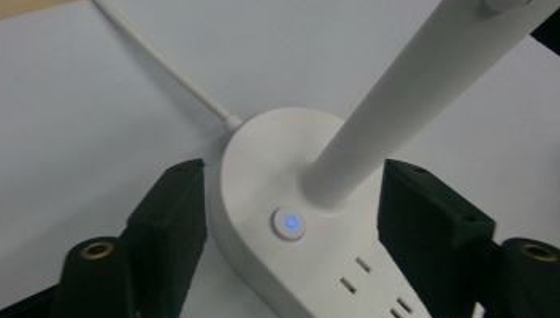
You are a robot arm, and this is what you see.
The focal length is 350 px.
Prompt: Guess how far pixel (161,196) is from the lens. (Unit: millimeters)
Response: roughly 79 millimeters

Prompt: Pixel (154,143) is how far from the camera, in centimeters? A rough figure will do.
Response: roughly 19 centimeters

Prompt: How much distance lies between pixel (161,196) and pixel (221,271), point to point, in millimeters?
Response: roughly 95 millimeters

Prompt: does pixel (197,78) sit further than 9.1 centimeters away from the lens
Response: yep

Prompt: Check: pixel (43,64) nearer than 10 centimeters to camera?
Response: nope

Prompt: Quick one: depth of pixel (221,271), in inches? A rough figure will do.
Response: roughly 6 inches

